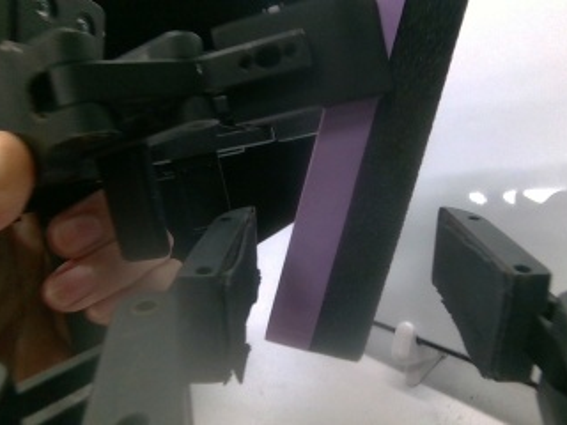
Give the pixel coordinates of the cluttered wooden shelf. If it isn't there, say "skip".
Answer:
skip
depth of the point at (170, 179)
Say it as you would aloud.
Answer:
one hundred sixty-two millimetres
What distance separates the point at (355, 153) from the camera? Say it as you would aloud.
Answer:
seventy-seven millimetres
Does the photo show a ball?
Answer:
nope
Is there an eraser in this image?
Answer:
yep
